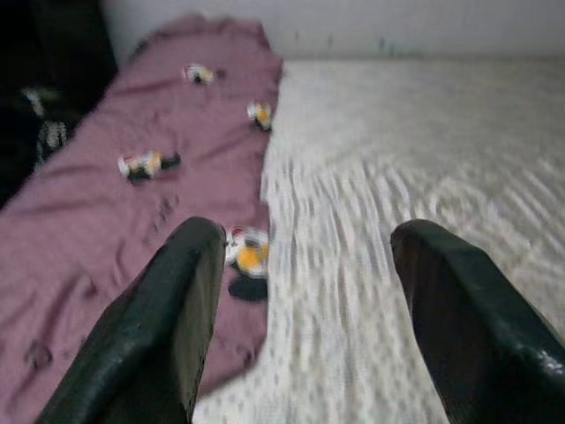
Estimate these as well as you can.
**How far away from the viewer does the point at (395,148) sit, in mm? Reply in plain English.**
784 mm, roughly.

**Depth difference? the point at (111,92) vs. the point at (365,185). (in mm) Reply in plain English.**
309 mm, approximately.

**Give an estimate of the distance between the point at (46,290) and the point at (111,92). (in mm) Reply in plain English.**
I'd say 735 mm.

